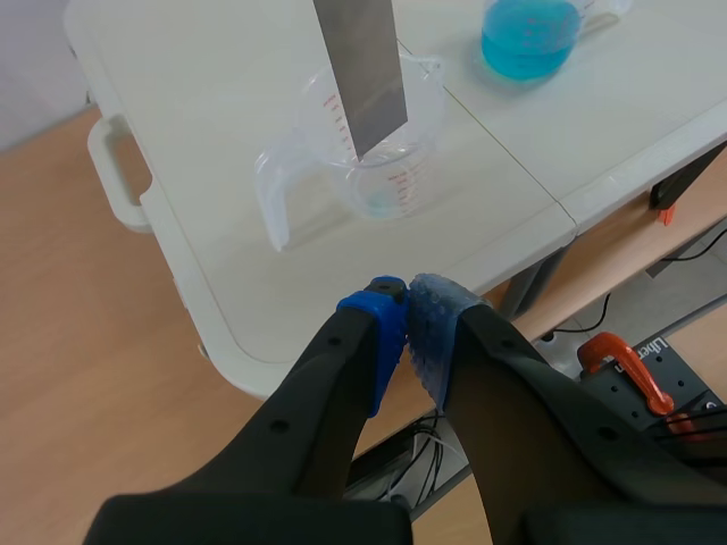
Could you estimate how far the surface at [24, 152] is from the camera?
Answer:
~70.0 cm
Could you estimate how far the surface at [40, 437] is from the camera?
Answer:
~51.3 cm
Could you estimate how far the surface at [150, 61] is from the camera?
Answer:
~43.3 cm
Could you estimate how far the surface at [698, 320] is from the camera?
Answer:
~47.5 cm
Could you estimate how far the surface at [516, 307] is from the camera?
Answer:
~46.4 cm
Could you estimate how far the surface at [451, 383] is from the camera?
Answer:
~10.9 cm
